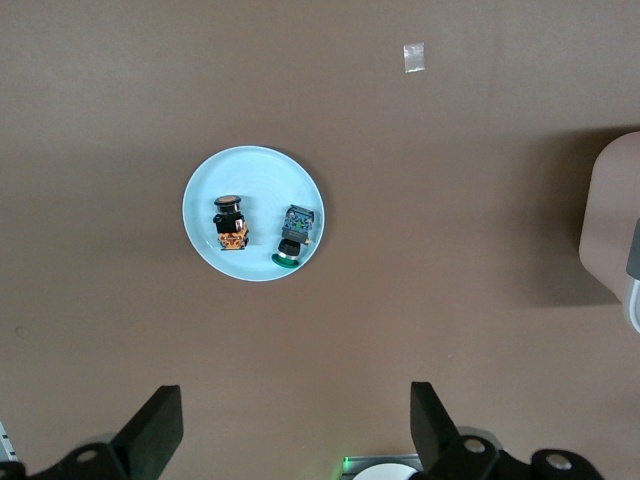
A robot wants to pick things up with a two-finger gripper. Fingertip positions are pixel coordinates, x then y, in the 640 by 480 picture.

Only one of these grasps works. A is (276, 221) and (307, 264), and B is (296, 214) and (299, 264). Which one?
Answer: A

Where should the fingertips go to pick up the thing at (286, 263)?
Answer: [[274, 226], [320, 252]]

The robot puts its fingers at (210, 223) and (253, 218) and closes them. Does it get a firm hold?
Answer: Yes

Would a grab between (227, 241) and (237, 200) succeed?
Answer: No

